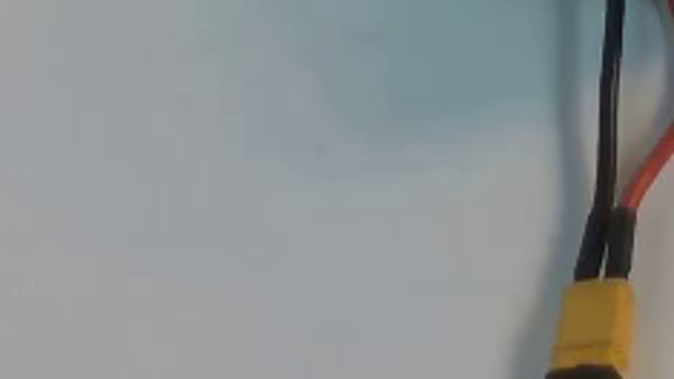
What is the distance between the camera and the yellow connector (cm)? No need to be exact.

24 cm.

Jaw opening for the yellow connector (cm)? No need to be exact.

1 cm.

